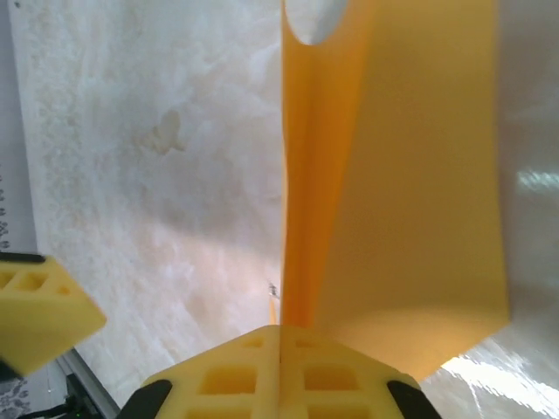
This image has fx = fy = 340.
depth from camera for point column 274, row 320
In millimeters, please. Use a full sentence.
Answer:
From where the picture was taken, point column 274, row 320 is about 166 millimeters away.
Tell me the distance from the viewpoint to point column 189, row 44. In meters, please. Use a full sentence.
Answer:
Measured from the camera, point column 189, row 44 is 0.193 meters away.
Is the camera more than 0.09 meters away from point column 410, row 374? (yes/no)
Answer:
yes
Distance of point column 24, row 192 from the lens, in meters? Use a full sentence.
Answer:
The camera sees point column 24, row 192 at a depth of 0.608 meters.
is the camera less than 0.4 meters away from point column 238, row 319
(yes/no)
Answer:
yes
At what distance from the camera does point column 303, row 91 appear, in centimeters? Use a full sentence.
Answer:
The depth of point column 303, row 91 is 13.7 centimeters.
